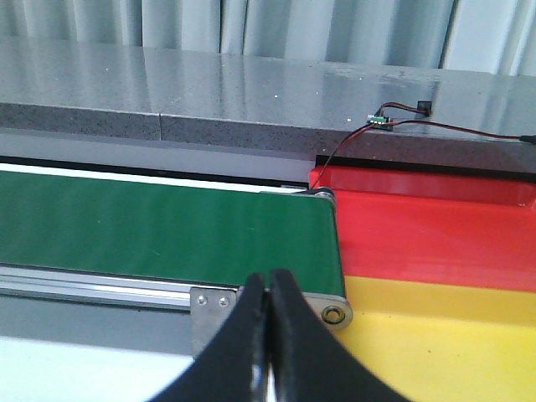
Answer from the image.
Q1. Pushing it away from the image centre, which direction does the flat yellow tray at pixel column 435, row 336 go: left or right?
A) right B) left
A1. A

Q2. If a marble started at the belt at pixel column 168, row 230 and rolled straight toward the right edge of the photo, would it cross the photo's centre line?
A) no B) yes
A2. B

